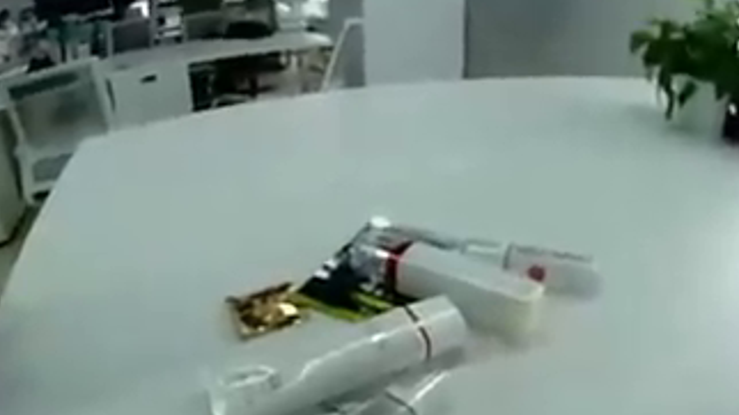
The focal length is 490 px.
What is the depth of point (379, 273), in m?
0.438
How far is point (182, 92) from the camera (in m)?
2.103
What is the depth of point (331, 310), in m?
0.409
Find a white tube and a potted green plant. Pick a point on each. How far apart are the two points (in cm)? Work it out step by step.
White tube: at (299, 372), depth ≈ 33.1 cm
Potted green plant: at (708, 63), depth ≈ 84.8 cm
Difference in the image plane ≈ 89.3 cm
Depth difference = 84.8 − 33.1 = 51.7 cm
Straight-line distance = √(difference in the image plane² + depth difference²) = √(89.3² + 51.7²) = 103.2 cm
